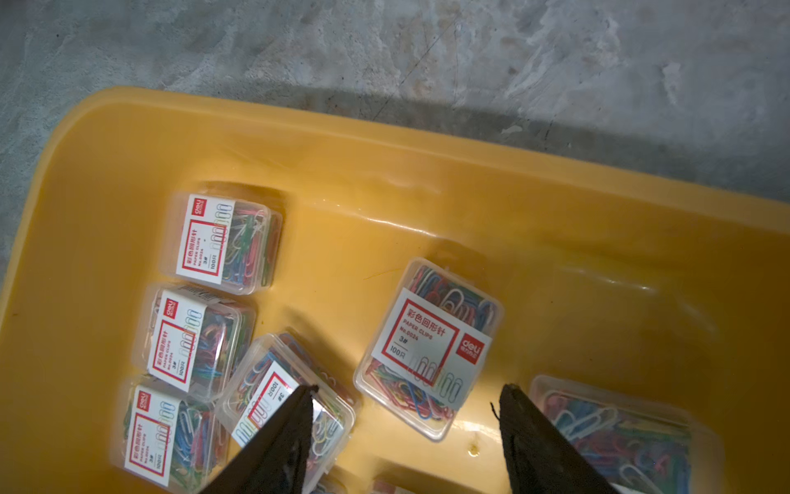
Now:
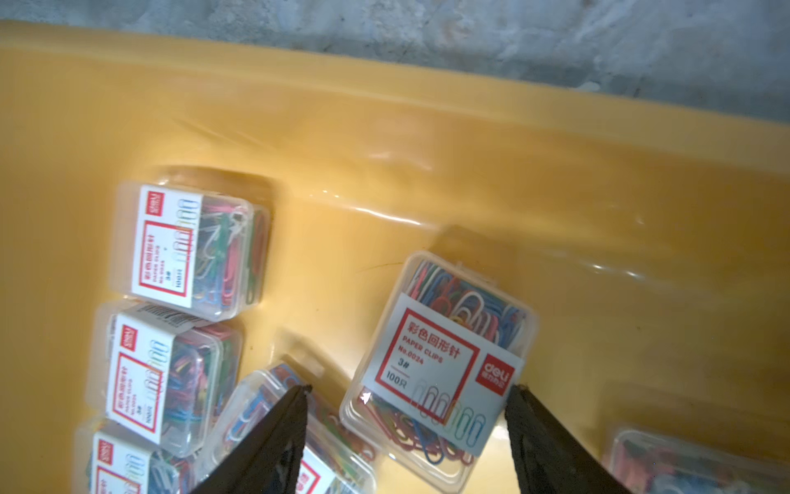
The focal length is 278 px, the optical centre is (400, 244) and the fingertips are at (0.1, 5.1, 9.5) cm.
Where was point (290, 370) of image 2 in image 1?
[292, 338]
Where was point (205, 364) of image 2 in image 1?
[227, 331]
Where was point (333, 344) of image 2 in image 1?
[326, 318]
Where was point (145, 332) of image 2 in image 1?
[184, 303]
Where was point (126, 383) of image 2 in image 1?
[166, 344]
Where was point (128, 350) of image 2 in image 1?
[170, 317]
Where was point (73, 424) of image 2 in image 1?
[117, 382]
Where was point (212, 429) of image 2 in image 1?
[229, 384]
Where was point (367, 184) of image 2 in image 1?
[355, 196]
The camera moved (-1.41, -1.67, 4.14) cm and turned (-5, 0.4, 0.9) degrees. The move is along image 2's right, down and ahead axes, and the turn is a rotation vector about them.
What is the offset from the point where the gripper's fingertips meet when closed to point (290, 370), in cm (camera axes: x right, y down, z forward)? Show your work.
Match in image 1: (292, 338)
Lens distortion: small
Corrected for the turn = (292, 338) rotated by (5, -0.4, -0.9) degrees = (294, 314)
Shift in y = 314 - 370 = -56 px
Pixels from centre = 314 - 244 = 70 px
Depth = (focal length * move down - pixels from centre * move ahead) / shift = (278 * (-1.67) - 70 * 4.14) / (-56) = (-464.26 - 289.8) / (-56) = -754.06 / (-56) = 13.5 cm
Right of the camera ≈ -5.4 cm
Down from the camera ≈ 5.7 cm
From the fingertips = (right, down, depth) - fingertips = (-5.4, 5.7, 13.5) - (0.1, 5.1, 9.5) = (-5.5, 0.6, 4.0) cm
Between the fingers? no
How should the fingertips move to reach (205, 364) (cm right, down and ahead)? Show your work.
Match in image 1: (227, 331)
Lens distortion: small
Corrected for the turn = (227, 331) rotated by (5, -0.4, -0.9) degrees = (230, 308)
Shift in y = 308 - 364 = -56 px
Pixels from centre = 308 - 244 = 64 px
Depth = (focal length * move down - pixels from centre * move ahead) / shift = (278 * (-1.67) - 64 * 4.14) / (-56) = (-464.26 - 264.96) / (-56) = -729.22 / (-56) = 13.0 cm
Right of the camera ≈ -9.2 cm
Down from the camera ≈ 5.2 cm
From the fingertips = (right, down, depth) - fingertips = (-9.2, 5.2, 13.0) - (0.1, 5.1, 9.5) = (-9.3, 0.1, 3.5) cm
Between the fingers? no
